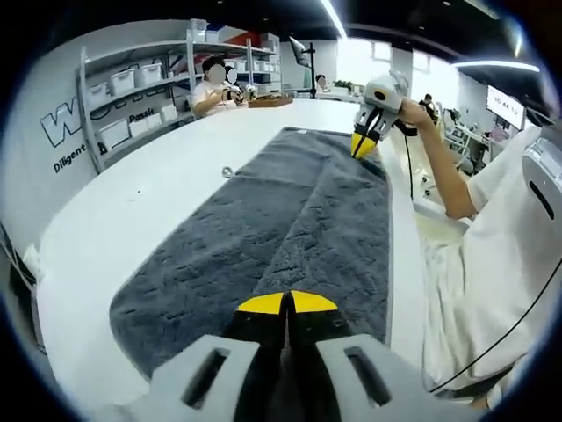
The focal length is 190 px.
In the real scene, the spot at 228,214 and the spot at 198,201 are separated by 3 in, point to point.
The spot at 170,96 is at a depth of 83 in.
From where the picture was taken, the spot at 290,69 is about 159 in away.
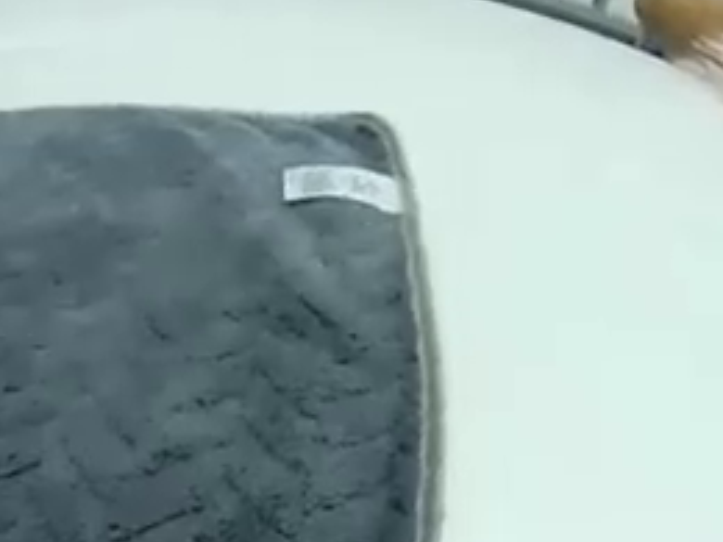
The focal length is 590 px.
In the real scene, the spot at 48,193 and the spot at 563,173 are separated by 11 in, point to point.
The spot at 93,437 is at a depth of 5 in.
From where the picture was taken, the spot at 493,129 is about 15 in away.
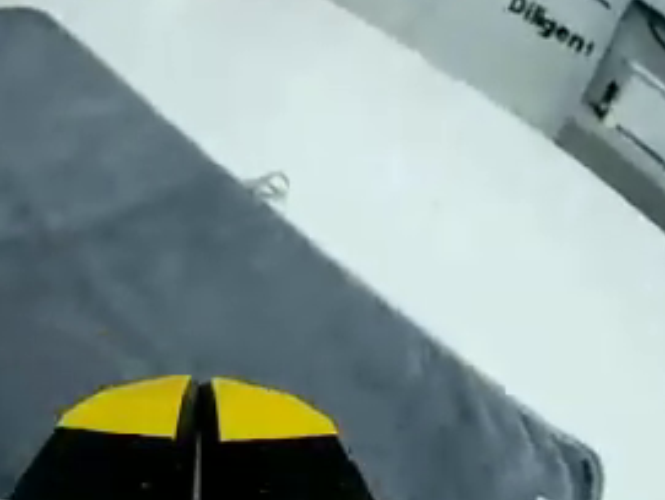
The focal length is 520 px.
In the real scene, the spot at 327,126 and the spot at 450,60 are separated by 96 in, point to point.
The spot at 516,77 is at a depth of 102 in.
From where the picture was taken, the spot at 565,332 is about 18 in away.
